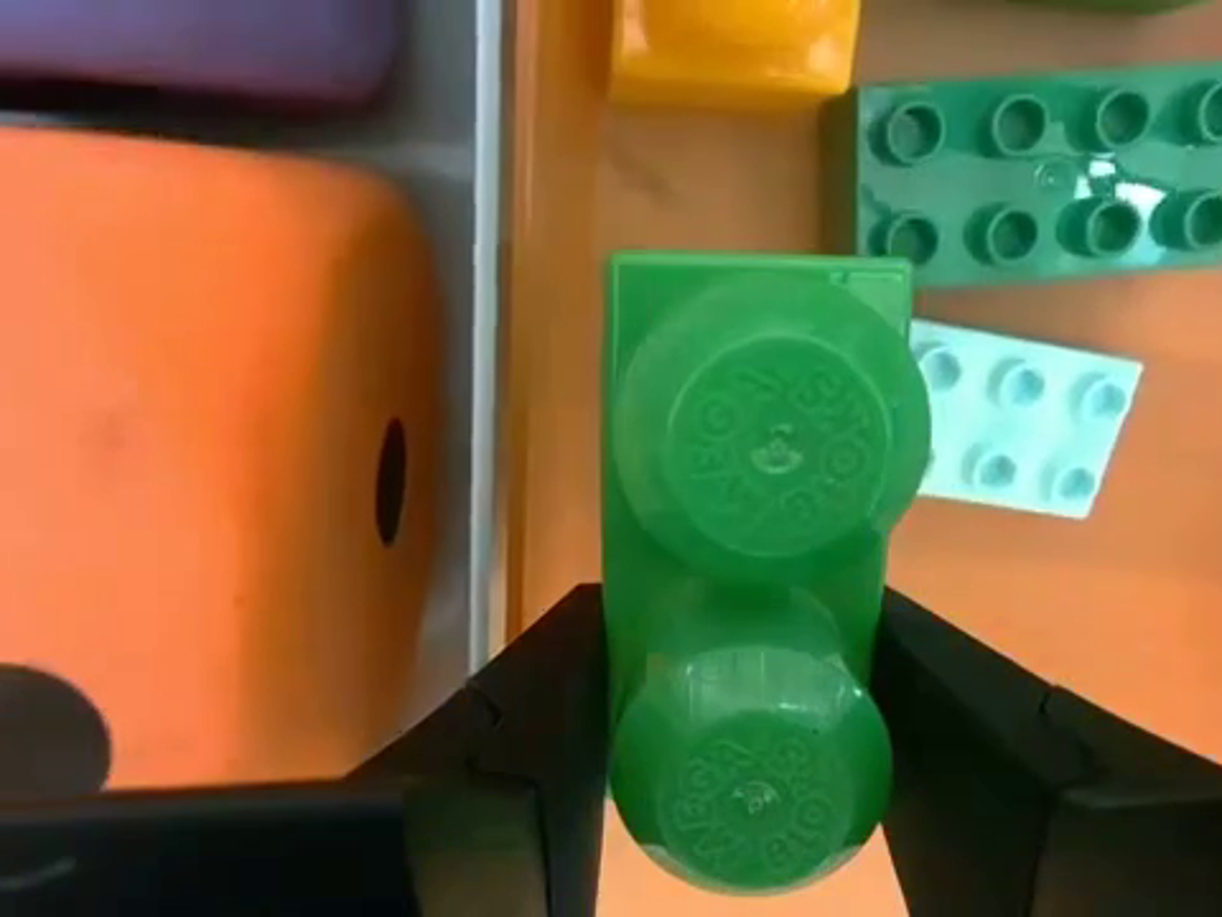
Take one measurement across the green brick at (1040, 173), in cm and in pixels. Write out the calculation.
Actual size ≈ 3.2 cm
Edges: (1034, 76), (1047, 280)
Size in pixels = sqrt((1047 - 1034)^2 + (280 - 76)^2) = 204 px
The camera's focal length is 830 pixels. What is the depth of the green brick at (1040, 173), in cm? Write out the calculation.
Depth = focal length * actual size / size in pixels = 830 * 3.2 / 204 = 13.0 cm
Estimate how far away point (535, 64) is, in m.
0.141
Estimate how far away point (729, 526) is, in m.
0.073
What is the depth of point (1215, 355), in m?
0.162
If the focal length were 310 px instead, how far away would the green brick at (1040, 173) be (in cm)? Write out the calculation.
Depth = focal length * actual size / size in pixels = 310 * 3.2 / 204 = 4.9 cm
